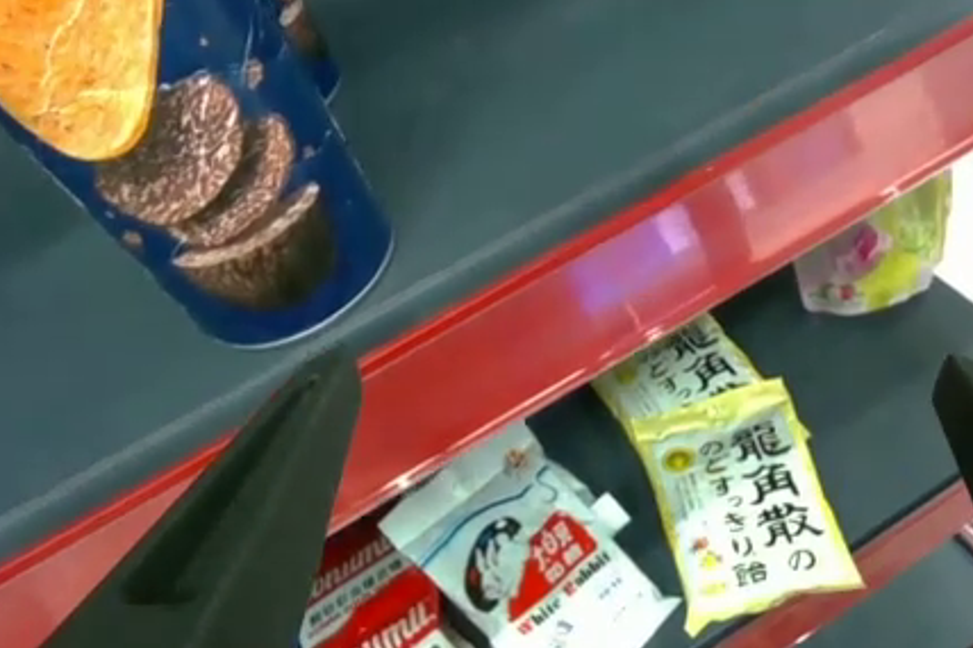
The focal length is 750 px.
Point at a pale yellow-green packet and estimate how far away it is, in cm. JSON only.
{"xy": [758, 544], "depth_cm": 56.5}
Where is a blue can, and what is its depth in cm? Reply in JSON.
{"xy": [230, 196], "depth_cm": 18.1}
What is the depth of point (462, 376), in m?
0.220
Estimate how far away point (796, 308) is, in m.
0.709
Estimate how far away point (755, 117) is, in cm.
22.5
